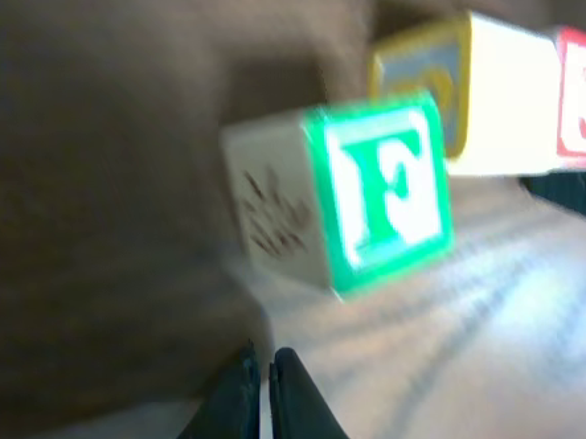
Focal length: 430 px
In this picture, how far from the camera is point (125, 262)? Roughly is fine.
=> Somewhere near 82 millimeters.
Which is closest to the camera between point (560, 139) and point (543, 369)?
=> Point (560, 139) sits closer.
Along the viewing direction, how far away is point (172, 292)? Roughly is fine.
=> Roughly 88 millimeters from the viewpoint.
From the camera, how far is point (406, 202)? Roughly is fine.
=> Somewhere near 78 millimeters.
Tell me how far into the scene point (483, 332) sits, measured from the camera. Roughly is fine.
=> 148 millimeters or so.
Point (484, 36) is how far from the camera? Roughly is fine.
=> Estimated at 87 millimeters.
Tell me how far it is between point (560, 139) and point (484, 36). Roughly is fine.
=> Estimated: 35 millimeters.
